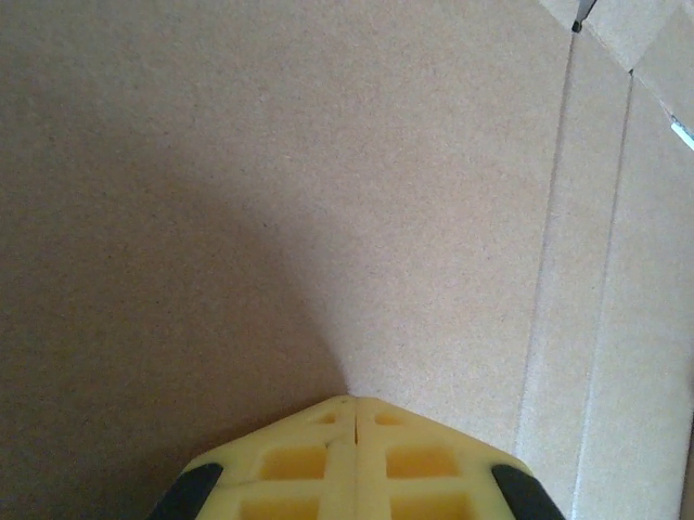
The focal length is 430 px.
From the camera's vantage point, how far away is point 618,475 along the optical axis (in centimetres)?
19.4

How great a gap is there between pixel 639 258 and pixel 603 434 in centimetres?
7.8

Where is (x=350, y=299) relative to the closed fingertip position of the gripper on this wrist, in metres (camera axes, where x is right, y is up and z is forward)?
(0.000, 0.026, 0.001)

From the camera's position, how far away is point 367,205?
0.318 feet

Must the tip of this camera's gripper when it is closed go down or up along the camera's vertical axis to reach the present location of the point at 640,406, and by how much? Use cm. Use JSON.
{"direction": "down", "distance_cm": 3.5}

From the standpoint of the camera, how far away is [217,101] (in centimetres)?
7.5

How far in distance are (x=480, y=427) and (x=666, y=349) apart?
0.155m

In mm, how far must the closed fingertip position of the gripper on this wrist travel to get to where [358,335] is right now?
18

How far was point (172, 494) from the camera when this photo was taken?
0.057 m

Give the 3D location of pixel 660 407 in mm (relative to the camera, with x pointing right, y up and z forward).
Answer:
(164, -76, 221)

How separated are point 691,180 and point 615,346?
11.0cm

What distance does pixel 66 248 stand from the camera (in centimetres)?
6.2

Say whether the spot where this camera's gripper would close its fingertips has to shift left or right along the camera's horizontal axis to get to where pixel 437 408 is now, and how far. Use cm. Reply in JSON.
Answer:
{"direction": "right", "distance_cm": 2.3}

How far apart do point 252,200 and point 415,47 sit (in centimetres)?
5.9

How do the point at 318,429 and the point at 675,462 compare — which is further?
the point at 675,462

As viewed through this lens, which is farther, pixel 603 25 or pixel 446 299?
pixel 603 25

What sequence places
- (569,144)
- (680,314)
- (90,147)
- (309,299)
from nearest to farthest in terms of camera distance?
1. (90,147)
2. (309,299)
3. (569,144)
4. (680,314)

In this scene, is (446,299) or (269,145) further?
(446,299)

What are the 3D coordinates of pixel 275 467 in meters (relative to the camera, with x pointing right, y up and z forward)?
(-0.012, -0.034, 0.072)

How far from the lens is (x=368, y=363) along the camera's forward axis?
0.099 meters

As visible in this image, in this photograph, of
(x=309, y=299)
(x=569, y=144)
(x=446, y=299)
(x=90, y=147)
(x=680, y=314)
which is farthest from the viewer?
(x=680, y=314)

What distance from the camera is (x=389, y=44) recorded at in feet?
0.327

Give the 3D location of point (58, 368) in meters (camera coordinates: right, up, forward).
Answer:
(-0.042, -0.016, 0.063)

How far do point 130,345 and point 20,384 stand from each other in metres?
0.015

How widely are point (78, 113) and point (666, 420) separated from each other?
291 mm

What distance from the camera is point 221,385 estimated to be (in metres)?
0.078

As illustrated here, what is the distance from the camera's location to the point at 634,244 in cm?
18.4
